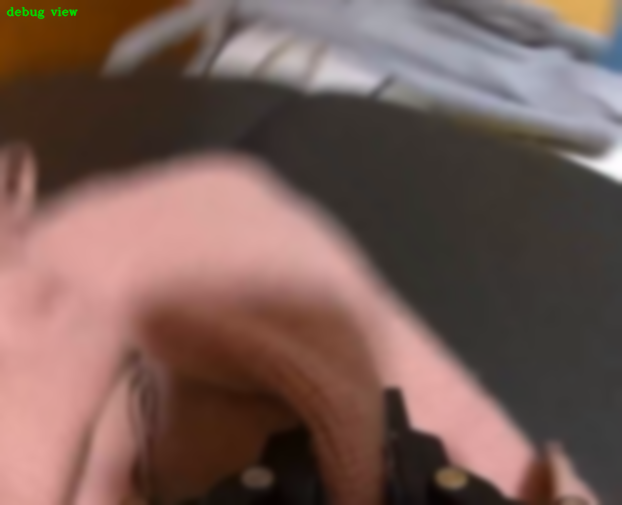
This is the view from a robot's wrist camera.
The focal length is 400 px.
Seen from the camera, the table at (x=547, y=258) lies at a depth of 0.215m.
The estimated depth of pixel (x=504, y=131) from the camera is 0.507m.
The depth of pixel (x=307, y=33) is 0.649m.
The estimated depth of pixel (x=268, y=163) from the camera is 0.297m.
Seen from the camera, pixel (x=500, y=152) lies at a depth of 0.286m.
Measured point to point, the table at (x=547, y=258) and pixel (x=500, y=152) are 0.109m apart.
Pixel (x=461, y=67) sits 0.523m from the camera.
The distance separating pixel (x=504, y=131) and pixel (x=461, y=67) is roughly 0.115m.
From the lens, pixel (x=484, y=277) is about 0.211m away.
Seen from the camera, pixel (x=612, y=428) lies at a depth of 0.144m.
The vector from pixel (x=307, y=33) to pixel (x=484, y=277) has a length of 0.606m.
